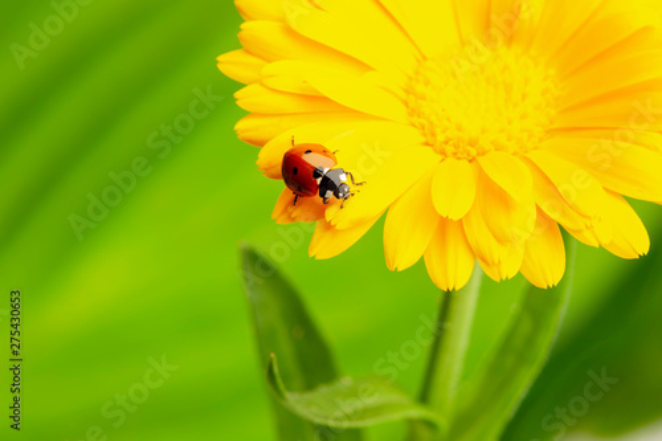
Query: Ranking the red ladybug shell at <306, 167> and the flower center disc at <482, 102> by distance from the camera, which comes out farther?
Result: The more distant is the flower center disc.
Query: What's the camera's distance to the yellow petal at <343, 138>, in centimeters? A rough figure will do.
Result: Maybe 14 centimeters.
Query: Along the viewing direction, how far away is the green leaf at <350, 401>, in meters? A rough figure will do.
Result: Around 0.14 meters.
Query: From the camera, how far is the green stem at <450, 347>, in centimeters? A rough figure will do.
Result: Maybe 15 centimeters.
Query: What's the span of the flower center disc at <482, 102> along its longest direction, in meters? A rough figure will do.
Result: around 0.02 meters
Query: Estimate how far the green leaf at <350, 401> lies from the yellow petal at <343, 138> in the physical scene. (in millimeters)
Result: Looks like 31 millimeters.
